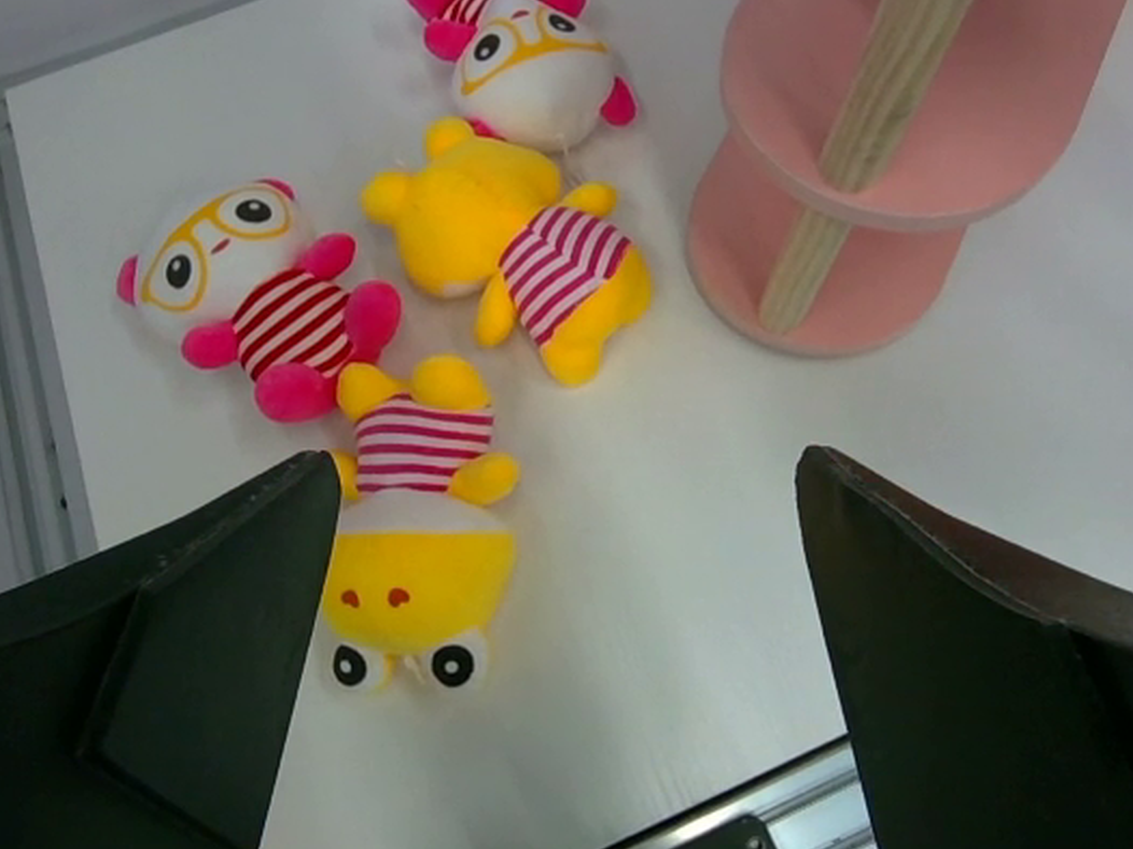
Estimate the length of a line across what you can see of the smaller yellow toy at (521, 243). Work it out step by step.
Physical size ≈ 16.9 cm
Opposite edges: (429, 159), (617, 330)
Size in the image = √((617 − 429)² + (330 − 159)²) = 254 px
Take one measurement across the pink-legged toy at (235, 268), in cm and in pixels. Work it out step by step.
Physical size ≈ 15.0 cm
Opposite edges: (178, 213), (341, 369)
Size in the image = √((341 − 178)² + (369 − 213)²) = 226 px
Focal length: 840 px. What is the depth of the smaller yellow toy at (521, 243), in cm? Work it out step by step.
Distance = focal length × physical size / size in the image = 840 × 16.9 / 254 = 55.9 cm
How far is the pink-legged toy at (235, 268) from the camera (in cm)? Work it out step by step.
Distance = focal length × physical size / size in the image = 840 × 15.0 / 226 = 55.8 cm
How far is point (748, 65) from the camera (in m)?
0.429
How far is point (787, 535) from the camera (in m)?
0.530
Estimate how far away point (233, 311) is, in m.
0.535
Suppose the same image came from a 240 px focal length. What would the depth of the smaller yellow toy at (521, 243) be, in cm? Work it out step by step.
Distance = focal length × physical size / size in the image = 240 × 16.9 / 254 = 16.0 cm
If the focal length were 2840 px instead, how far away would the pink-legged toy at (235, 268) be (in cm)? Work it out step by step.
Distance = focal length × physical size / size in the image = 2840 × 15.0 / 226 = 188.5 cm
